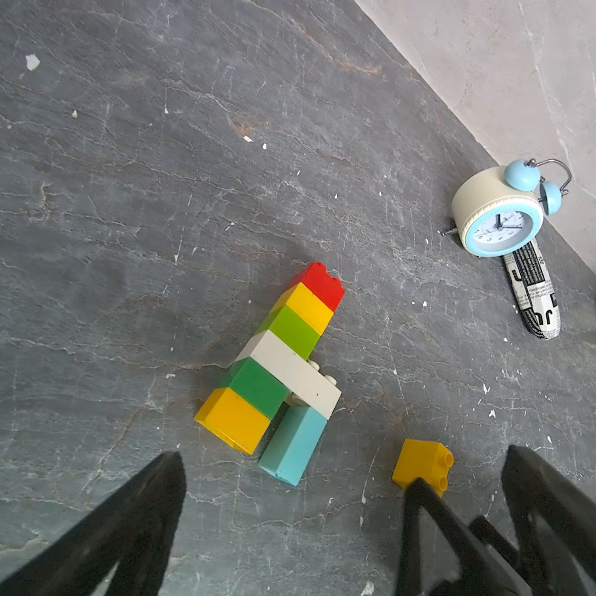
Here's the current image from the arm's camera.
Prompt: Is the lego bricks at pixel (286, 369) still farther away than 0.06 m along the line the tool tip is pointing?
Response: Yes.

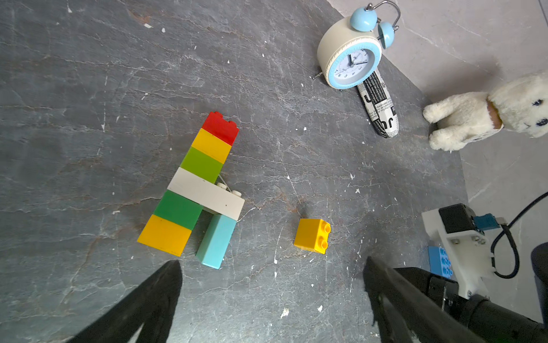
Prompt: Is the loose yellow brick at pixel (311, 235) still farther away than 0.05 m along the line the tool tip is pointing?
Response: Yes.

